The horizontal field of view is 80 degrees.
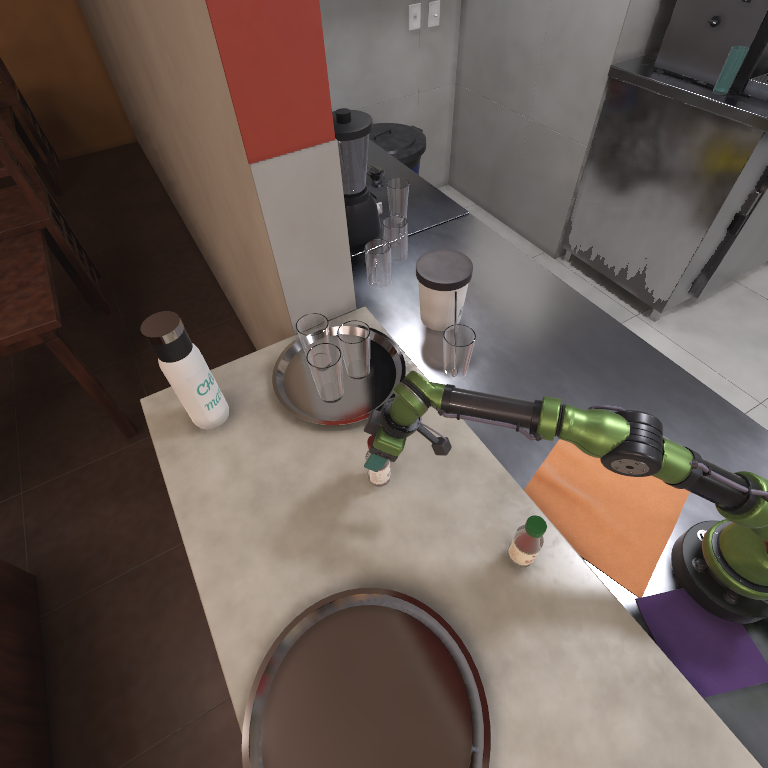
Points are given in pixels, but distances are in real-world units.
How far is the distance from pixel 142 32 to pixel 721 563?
199.2cm

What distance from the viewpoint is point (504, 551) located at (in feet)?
2.817

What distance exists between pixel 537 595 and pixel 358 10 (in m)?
2.957

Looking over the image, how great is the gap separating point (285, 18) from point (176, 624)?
183.1 centimetres

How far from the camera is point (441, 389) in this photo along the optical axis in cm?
68.5

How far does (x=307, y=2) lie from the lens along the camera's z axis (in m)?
0.772

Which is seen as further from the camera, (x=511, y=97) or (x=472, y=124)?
(x=472, y=124)

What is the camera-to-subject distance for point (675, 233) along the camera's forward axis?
7.245 feet

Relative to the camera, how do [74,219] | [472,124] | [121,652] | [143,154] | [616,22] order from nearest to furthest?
[121,652] < [616,22] < [472,124] < [74,219] < [143,154]

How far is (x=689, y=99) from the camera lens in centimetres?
189.2

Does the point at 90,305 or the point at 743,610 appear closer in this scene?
the point at 743,610

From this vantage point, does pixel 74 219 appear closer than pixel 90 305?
No

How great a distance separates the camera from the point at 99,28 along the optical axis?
108.52 inches

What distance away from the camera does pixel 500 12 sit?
2529 mm

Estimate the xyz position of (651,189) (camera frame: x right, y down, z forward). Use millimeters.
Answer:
(1294, -941, 2221)

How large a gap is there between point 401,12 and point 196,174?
1.814 metres

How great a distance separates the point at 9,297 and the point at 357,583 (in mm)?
1734

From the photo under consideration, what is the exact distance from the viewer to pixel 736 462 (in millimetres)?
1000

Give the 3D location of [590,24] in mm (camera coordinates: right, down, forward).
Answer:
(959, -1669, 2131)

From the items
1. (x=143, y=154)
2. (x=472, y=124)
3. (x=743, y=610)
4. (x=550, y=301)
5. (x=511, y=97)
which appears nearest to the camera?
(x=743, y=610)

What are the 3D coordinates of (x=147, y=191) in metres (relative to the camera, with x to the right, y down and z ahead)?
(-1.917, -1.561, 3.721)

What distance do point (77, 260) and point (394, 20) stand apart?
216.4 centimetres

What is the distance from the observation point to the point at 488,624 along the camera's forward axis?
2.566ft
